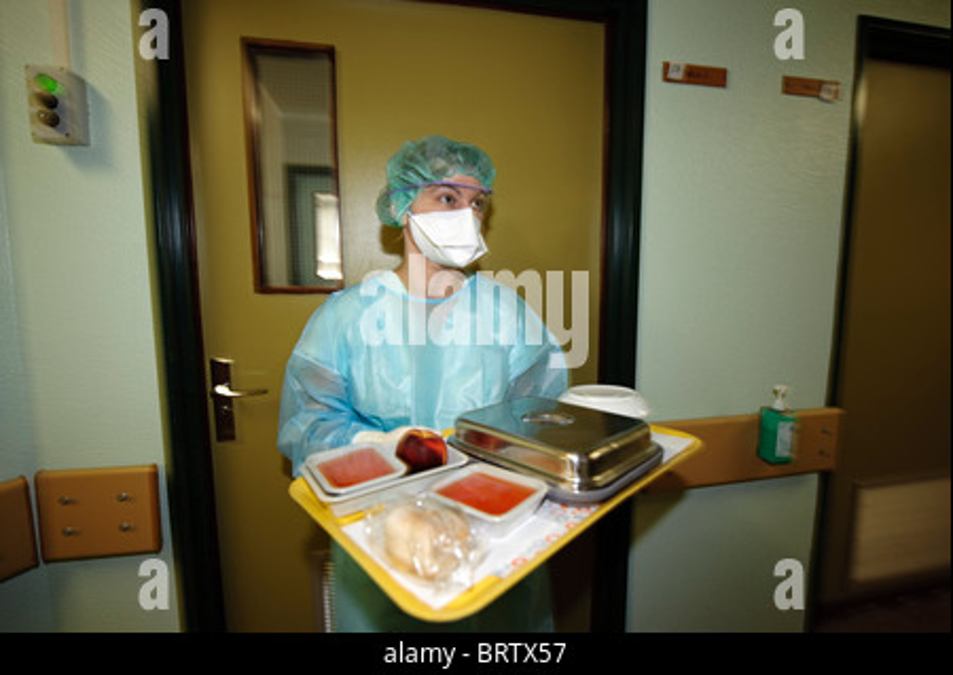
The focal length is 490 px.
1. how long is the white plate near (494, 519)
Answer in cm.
13.8 cm.
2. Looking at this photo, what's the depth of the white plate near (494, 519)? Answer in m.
0.610 m.
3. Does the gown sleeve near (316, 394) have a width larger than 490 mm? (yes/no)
No.
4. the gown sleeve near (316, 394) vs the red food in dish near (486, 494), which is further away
The gown sleeve.
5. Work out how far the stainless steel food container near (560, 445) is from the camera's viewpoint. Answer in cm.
71.1 cm.
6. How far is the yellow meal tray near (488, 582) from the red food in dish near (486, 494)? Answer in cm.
14.5 cm.
